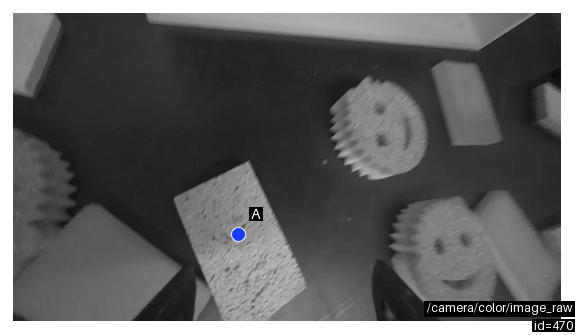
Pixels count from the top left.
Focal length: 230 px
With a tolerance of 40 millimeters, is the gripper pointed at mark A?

No.

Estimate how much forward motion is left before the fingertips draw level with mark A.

Around 85 millimeters.

